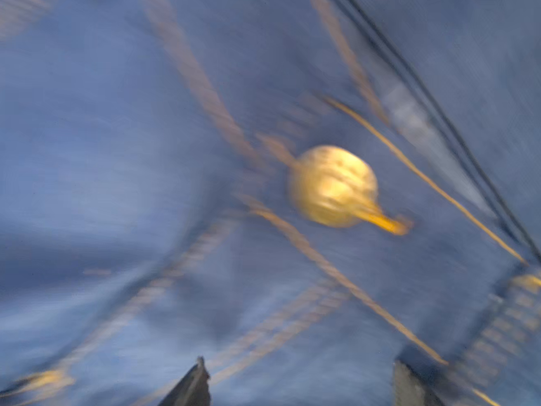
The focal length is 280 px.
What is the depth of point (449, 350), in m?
0.10
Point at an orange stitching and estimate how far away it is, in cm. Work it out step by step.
Position in the image: (294, 236)
Edge pixels: (247, 198), (448, 363)
Apparent span = √((448 − 247)² + (363 − 198)²) = 260 px
True span ≈ 9.3 cm
Depth = focal length × true span / apparent span = 280 × 9.3 / 260 = 10.0 cm
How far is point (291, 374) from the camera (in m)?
0.12
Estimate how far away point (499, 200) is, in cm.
8.1
